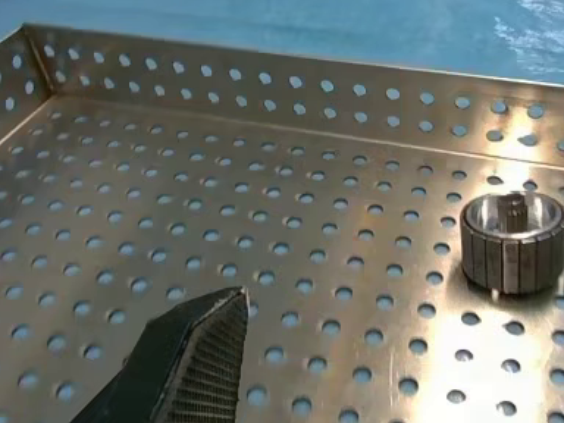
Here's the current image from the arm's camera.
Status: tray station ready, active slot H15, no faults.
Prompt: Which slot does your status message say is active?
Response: Slot H15

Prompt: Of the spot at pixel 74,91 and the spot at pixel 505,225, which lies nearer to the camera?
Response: The spot at pixel 505,225.

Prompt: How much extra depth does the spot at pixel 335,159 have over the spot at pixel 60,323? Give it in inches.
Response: 1.8 inches.

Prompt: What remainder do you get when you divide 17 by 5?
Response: A remainder of 2

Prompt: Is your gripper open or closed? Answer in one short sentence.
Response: I can't tell, as only one finger is clearly in view.

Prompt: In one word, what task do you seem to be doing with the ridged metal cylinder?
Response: Picking

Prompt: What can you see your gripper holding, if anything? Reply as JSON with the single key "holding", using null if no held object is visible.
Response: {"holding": null}

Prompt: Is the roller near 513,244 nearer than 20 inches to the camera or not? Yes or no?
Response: Yes.

